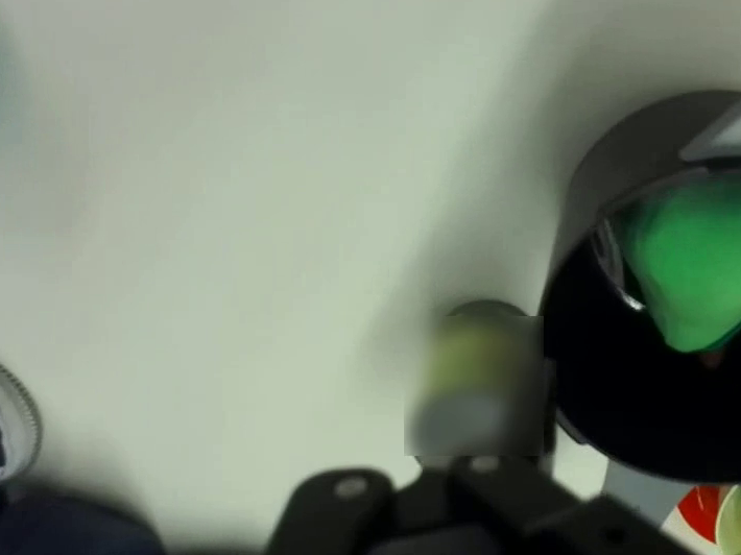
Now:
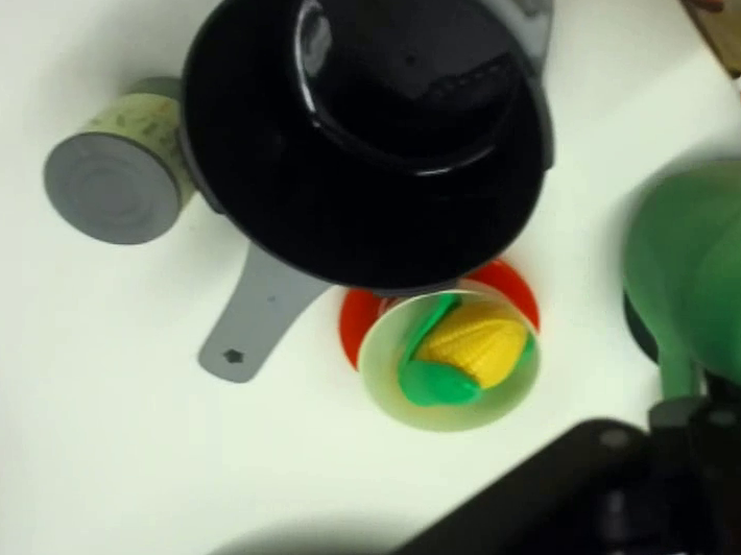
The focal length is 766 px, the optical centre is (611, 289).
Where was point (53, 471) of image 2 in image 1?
out of view
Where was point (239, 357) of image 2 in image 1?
out of view
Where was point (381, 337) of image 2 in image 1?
[733, 506]
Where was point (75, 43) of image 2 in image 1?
[396, 294]
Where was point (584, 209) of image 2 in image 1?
out of view
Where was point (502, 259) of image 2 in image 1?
out of view
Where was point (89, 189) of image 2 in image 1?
[453, 443]
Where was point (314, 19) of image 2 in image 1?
hidden
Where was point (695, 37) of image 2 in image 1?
out of view
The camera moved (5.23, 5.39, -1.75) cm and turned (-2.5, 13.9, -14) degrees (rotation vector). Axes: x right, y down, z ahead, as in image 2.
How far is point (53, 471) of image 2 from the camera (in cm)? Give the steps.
In image 1: out of view, so can't triangulate
Depth ≈ 40.6 cm
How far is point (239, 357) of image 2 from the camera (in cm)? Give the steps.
In image 1: out of view, so can't triangulate
Depth ≈ 29.9 cm
